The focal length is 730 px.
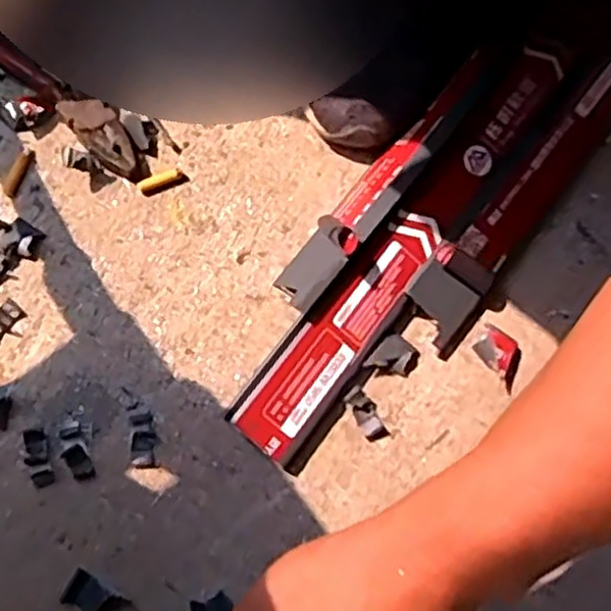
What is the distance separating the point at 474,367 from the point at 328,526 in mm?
145

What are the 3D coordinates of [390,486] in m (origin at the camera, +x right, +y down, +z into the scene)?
(0.050, 0.114, 0.492)

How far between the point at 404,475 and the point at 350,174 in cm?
20.9

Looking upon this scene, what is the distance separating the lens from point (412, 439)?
0.50m

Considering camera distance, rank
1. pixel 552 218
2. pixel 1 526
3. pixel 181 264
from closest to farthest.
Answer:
1. pixel 1 526
2. pixel 181 264
3. pixel 552 218

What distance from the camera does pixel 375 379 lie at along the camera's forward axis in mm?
507

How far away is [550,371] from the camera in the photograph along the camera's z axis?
1.044ft

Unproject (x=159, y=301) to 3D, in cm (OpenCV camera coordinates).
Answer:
(-10.1, -0.3, 49.5)

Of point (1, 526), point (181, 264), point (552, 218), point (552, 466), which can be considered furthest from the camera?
point (552, 218)

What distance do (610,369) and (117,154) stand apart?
0.34 meters

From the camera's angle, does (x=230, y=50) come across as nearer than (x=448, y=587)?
No

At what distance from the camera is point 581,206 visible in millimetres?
564

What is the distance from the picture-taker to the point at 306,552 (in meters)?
0.33

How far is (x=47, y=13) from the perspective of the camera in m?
0.54

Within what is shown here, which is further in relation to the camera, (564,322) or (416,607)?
(564,322)

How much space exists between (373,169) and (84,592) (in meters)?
0.34

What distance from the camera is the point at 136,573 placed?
17.69 inches

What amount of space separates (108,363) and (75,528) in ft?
0.35

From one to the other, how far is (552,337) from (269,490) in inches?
8.50

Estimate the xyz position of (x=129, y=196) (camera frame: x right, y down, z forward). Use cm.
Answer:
(-12.6, -7.8, 50.7)

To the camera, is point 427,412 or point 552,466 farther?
point 427,412

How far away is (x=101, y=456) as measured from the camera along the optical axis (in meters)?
0.46

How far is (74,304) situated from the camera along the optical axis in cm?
48.3
